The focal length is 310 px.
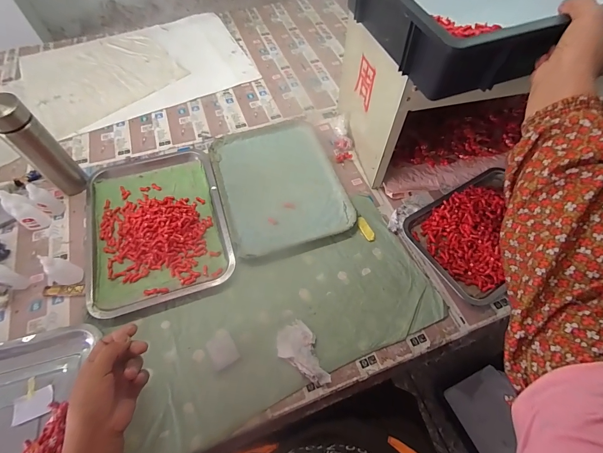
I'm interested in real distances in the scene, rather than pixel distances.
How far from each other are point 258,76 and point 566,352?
93.3 centimetres

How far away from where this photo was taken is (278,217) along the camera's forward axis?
2.181 ft

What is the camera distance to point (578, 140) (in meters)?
0.302

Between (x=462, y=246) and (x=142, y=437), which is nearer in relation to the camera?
(x=142, y=437)

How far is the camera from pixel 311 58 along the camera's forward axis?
0.967 meters

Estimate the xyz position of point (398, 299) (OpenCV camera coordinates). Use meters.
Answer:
(0.178, 0.134, 0.567)

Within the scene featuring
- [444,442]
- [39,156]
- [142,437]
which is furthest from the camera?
[444,442]

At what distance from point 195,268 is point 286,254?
0.177 m

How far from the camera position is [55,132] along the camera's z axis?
0.781 meters

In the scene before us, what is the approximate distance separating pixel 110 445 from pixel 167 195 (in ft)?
1.540

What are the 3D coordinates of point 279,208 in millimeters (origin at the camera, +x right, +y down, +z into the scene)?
(-48, -39, 676)

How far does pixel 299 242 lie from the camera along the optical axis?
62.7 cm

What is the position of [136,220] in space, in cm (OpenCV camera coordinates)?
(-34.0, -1.3, 63.5)

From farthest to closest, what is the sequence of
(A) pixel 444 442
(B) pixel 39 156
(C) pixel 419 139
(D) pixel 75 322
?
(A) pixel 444 442, (C) pixel 419 139, (B) pixel 39 156, (D) pixel 75 322

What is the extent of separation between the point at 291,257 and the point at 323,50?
0.736m

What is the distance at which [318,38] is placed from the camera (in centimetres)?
102.3

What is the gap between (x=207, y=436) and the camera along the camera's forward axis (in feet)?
1.506

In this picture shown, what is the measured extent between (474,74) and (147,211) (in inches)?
24.10

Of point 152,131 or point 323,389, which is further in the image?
point 152,131

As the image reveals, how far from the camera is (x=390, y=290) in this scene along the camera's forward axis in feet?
1.892

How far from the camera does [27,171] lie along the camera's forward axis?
71.1 centimetres

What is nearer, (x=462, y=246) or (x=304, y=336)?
(x=304, y=336)

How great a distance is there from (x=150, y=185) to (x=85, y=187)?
137mm
